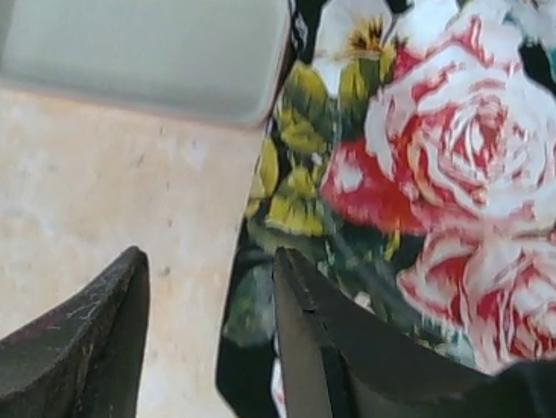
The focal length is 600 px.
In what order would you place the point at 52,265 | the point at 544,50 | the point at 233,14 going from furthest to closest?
the point at 52,265 > the point at 233,14 > the point at 544,50

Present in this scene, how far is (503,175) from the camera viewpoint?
0.22m

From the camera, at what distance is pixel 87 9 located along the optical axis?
0.29 meters

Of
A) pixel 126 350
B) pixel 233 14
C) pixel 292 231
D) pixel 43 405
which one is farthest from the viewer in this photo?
pixel 233 14

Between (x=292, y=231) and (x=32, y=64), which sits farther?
(x=32, y=64)

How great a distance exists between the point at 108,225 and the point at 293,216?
9.9 centimetres

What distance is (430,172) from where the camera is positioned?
223 mm

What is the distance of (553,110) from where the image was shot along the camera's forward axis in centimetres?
20.5

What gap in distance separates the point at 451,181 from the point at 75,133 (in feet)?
0.59

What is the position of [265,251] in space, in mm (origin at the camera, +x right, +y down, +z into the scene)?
(-6, 17, 244)

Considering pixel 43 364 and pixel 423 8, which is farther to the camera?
pixel 423 8

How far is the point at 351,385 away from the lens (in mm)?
70

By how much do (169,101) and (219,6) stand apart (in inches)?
1.95

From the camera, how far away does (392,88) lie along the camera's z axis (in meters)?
0.22

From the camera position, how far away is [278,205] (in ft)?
0.78

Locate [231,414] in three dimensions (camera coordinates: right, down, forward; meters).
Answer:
(-0.021, 0.090, 0.264)

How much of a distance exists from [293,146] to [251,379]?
95 mm

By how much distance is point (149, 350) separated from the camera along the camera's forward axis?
0.28 m

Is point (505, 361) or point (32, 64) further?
point (32, 64)

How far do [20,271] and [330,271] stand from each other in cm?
16.1

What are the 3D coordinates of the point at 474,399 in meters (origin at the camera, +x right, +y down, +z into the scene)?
(0.014, 0.013, 0.044)

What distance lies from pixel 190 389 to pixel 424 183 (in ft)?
0.45

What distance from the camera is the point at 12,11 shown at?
29.9cm
